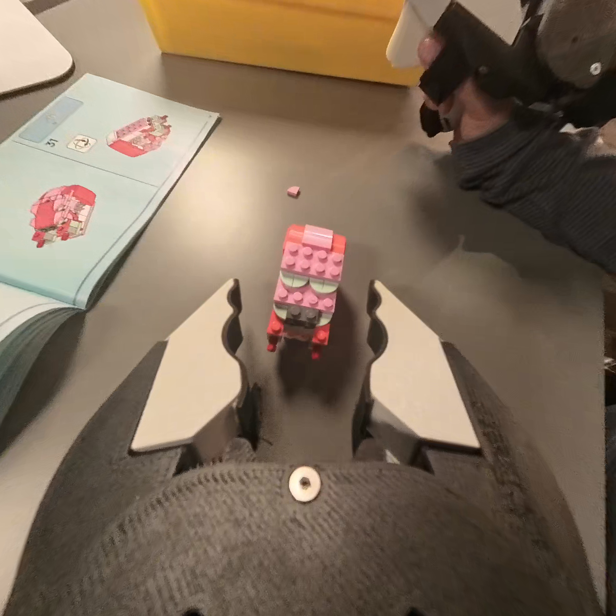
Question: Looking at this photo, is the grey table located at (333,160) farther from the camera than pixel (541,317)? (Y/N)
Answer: Y

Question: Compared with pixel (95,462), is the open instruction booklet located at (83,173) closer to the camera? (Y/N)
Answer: N

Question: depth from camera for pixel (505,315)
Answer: approx. 19.1 cm

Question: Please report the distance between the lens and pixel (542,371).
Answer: approx. 17.7 cm

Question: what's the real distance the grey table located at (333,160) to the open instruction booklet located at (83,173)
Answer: approx. 19.4 cm

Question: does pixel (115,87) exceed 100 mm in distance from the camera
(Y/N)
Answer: Y

